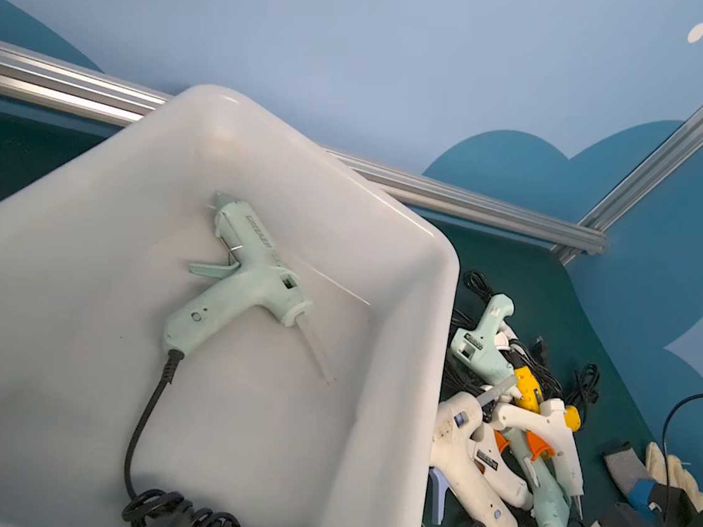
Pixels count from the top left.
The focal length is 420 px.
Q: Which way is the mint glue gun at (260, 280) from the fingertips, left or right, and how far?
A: left by 13.2 centimeters
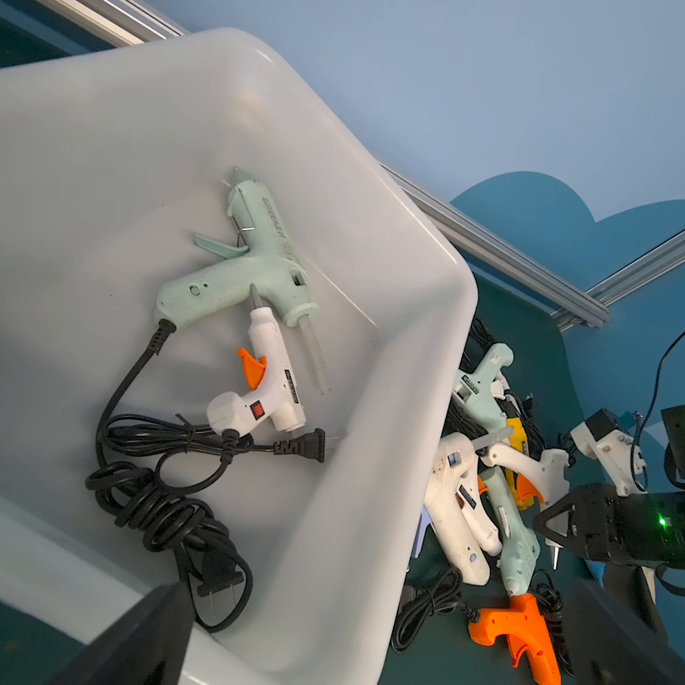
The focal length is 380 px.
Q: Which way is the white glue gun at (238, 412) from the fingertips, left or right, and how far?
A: left by 9.4 centimeters
